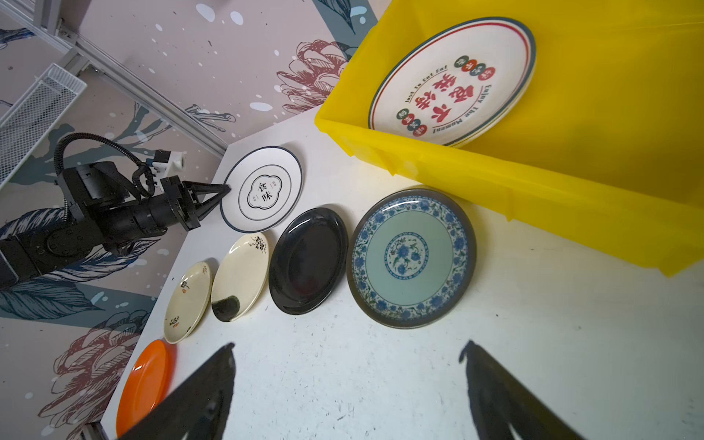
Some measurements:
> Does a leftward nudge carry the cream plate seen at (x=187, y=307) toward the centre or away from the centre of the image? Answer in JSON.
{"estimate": "away from the centre"}
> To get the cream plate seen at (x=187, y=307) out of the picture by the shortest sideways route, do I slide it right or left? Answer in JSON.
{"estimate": "left"}
